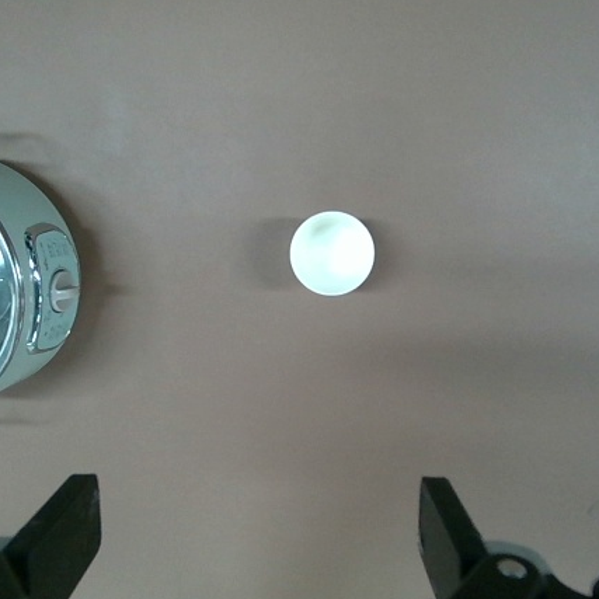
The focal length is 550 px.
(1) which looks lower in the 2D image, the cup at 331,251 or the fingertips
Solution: The fingertips.
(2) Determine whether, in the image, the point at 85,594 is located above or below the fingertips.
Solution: Below.
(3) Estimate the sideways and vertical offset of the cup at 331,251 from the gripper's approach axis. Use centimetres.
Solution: 5cm to the right; 8cm up.
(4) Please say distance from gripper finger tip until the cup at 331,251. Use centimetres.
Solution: 37cm.
